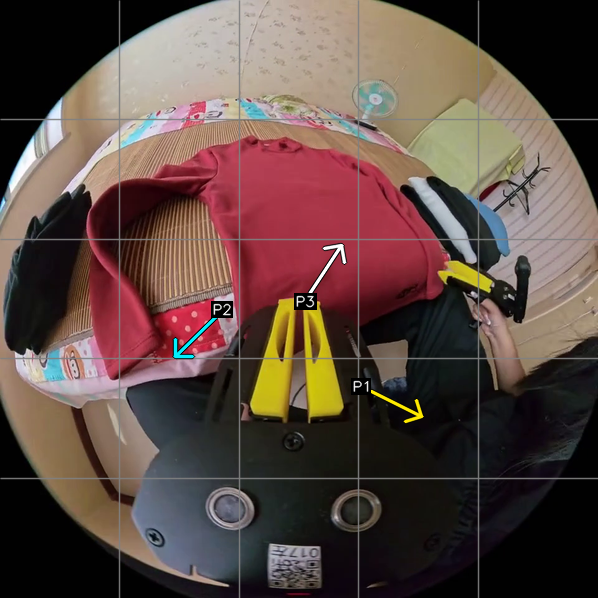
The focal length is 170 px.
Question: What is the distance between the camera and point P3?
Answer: 12.2in

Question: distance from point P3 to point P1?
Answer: 15.4in

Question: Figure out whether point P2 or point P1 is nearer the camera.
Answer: point P2

